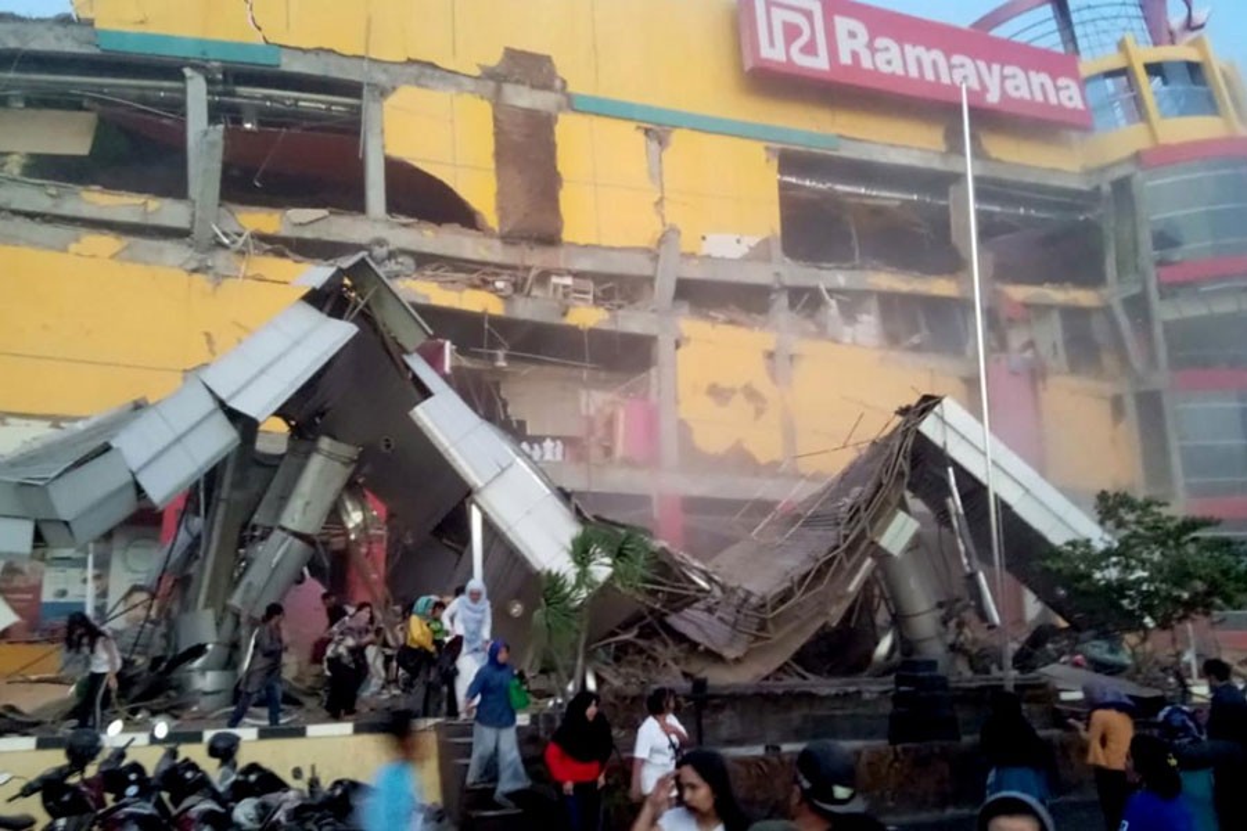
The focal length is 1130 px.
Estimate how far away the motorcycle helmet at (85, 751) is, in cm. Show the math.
Opposite edges: (80, 727), (80, 770)
Physical size ~ 27.1 cm
Size in pixels = 770 - 727 = 43 px
Distance = focal length * physical size / size in pixels = 1130 * 27.1 / 43 = 712.2 cm
